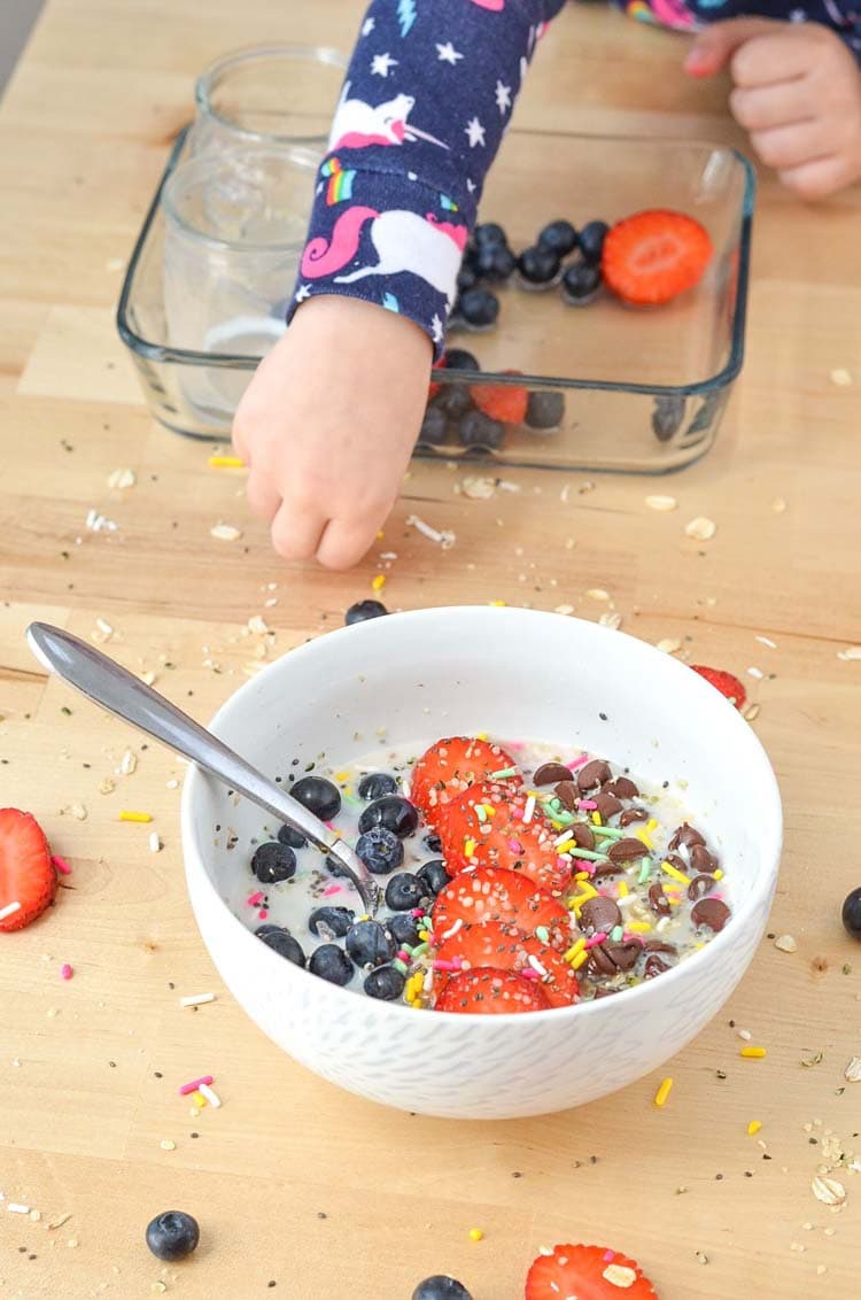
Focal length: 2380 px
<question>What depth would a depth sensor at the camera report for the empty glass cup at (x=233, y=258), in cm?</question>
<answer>76.1 cm</answer>
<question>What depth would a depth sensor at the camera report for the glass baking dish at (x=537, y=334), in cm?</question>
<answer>80.3 cm</answer>
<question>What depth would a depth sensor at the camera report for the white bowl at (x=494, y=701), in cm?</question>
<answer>64.7 cm</answer>
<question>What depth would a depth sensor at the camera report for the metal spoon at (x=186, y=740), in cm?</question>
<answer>58.3 cm</answer>
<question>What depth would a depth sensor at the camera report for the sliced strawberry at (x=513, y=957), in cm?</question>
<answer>56.2 cm</answer>
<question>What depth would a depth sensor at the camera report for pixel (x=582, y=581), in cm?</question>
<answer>72.3 cm</answer>
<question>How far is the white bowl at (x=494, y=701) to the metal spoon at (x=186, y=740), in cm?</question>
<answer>10.0 cm</answer>
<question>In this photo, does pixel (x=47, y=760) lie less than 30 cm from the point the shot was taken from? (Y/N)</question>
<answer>N</answer>
